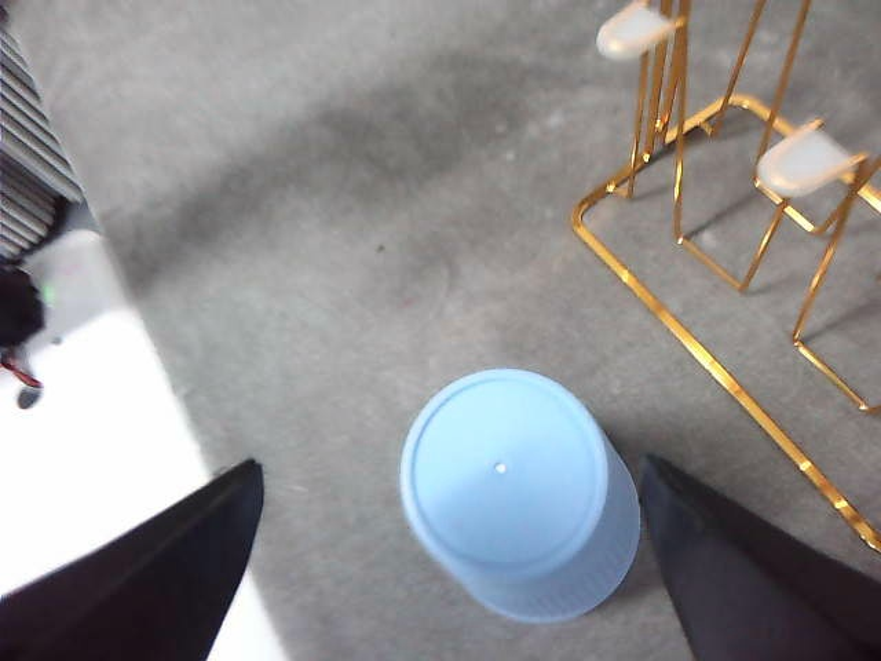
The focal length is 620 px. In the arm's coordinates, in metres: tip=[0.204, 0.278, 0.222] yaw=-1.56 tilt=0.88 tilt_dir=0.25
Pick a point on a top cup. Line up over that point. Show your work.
Top cup: at (503, 475)
Spot straight below the gripper: (524, 543)
Error right in the picture ≈ -0.006 m
Error up in the picture ≈ 0.022 m
Picture right, in the arm's axes = (cos(yaw), sin(yaw)) = (cos(-1.56), sin(-1.56)) = (0.011, -1.000)
Picture up, in the arm's axes = (-sin(yaw), cos(yaw)) = (1.000, 0.011)
Move = error right * picture right + error up * picture up = -0.006 * (0.011, -1.000) + 0.022 * (1.000, 0.011) = (0.022, 0.006) m
Goal = tip + move = (0.204, 0.278) + (0.022, 0.006) = (0.226, 0.284) m
Length of the move = sqrt(0.022^2 + 0.006^2) = 0.023 m
Lined up before the move (within 0.02 m)? 0.023 >= 0.02, so no
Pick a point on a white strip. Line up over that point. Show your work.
White strip: at (84, 453)
Spot straight below the gripper: (524, 543)
Error right in the picture ≈ -0.276 m
Error up in the picture ≈ 0.073 m
Picture right, in the arm's axes = (cos(yaw), sin(yaw)) = (cos(-1.56), sin(-1.56)) = (0.011, -1.000)
Picture up, in the arm's axes = (-sin(yaw), cos(yaw)) = (1.000, 0.011)
Move = error right * picture right + error up * picture up = -0.276 * (0.011, -1.000) + 0.073 * (1.000, 0.011) = (0.070, 0.277) m
Goal = tip + move = (0.204, 0.278) + (0.070, 0.277) = (0.274, 0.555) m
Length of the move = sqrt(0.070^2 + 0.277^2) = 0.286 m
Lined up before the move (within 0.02 m)? 0.286 >= 0.02, so no
